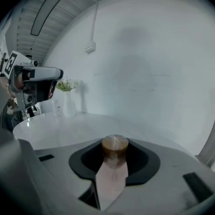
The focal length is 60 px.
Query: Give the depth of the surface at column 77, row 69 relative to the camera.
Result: 22.7 inches, roughly.
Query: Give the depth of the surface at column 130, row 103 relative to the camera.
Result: 15.3 inches, roughly.
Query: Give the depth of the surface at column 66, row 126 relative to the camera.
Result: 14.3 inches, roughly.
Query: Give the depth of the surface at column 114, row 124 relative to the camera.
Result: 15.5 inches, roughly.
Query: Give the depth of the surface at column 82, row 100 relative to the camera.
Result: 23.9 inches, roughly.
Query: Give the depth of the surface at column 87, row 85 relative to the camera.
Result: 21.2 inches, roughly.
